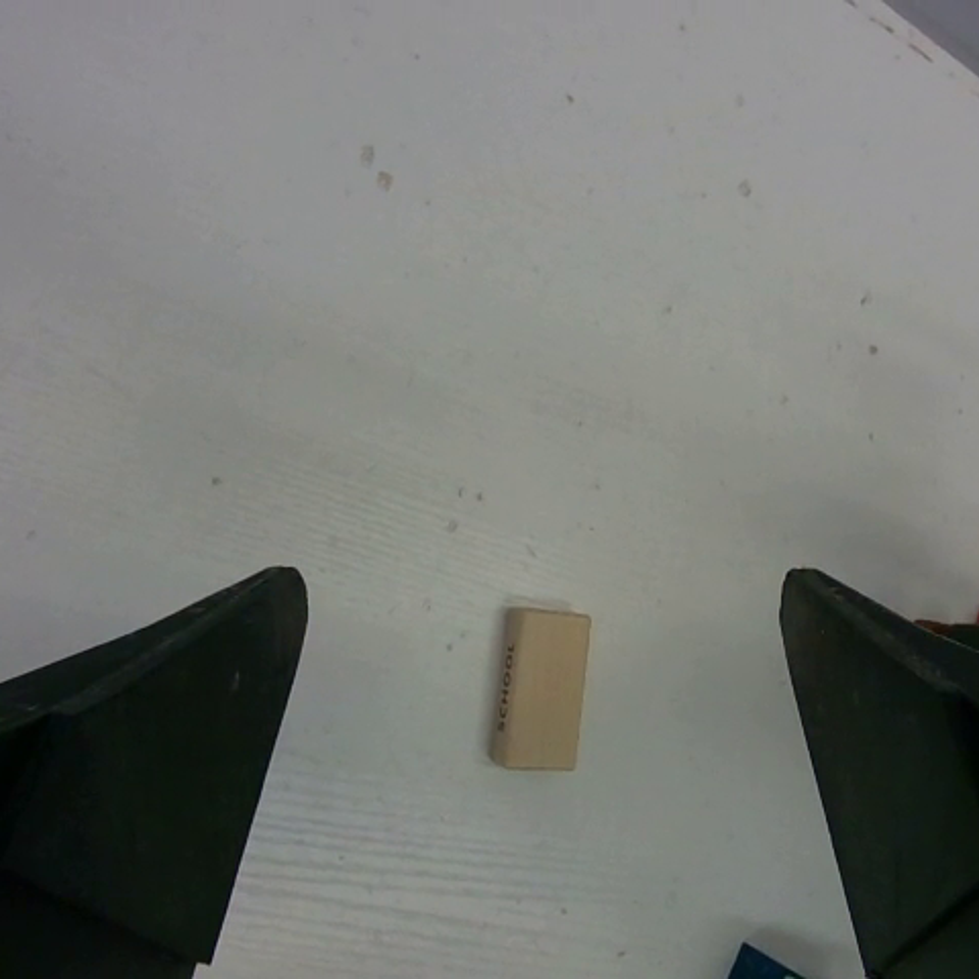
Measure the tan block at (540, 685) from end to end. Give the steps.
True size ≈ 6.0 cm
Opposite edges: (531, 770), (549, 608)
Size in the image = √((549 - 531)² + (770 - 608)²) = 163 px
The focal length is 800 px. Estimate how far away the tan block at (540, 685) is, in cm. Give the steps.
Distance = focal length × true size / size in the image = 800 × 6.0 / 163 = 29.4 cm
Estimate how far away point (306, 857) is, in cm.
26.8
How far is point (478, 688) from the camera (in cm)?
30.2
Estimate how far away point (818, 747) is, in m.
0.130
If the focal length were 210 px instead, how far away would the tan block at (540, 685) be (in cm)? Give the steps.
Distance = focal length × true size / size in the image = 210 × 6.0 / 163 = 7.7 cm
